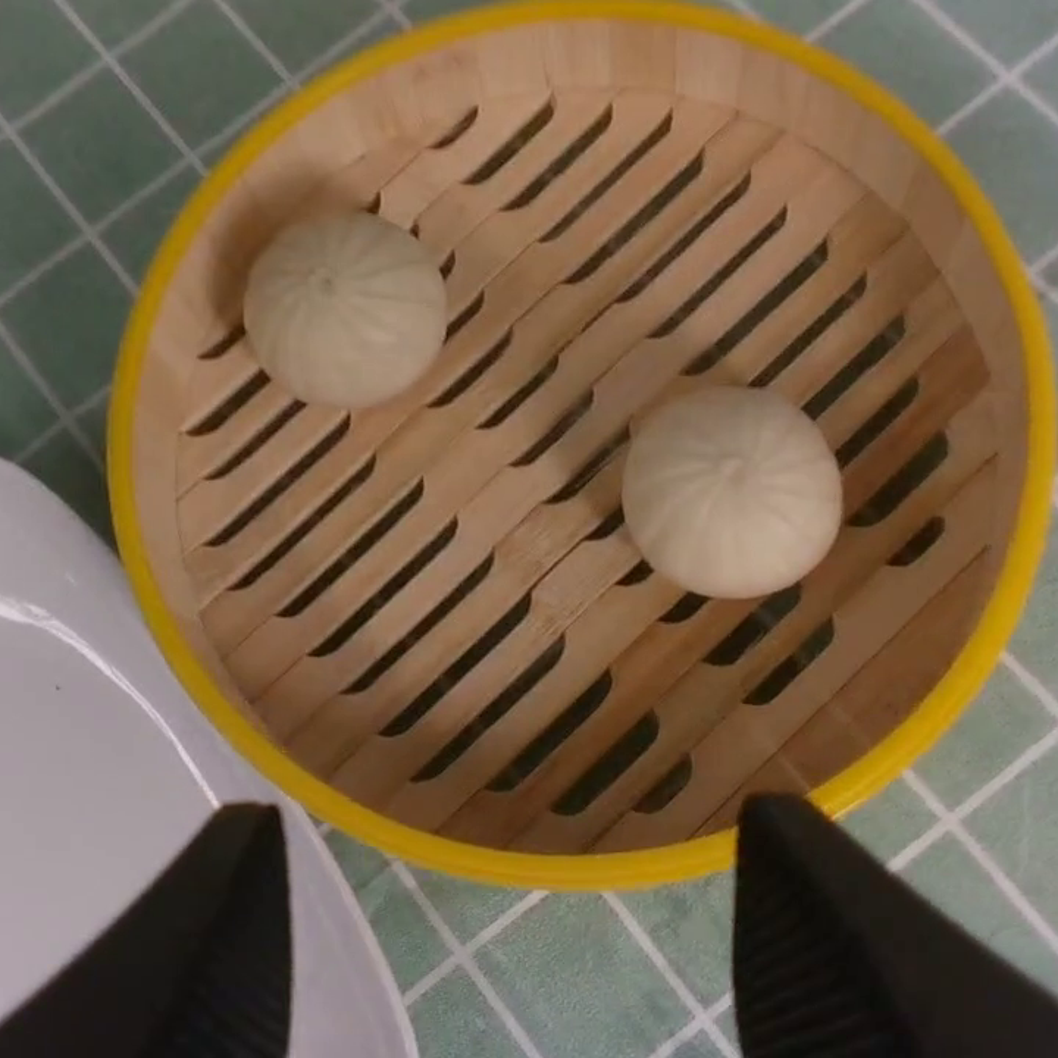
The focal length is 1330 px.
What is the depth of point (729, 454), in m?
0.32
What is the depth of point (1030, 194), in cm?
39.5
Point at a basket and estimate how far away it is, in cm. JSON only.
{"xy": [700, 218], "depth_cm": 37.9}
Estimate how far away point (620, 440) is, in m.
0.36
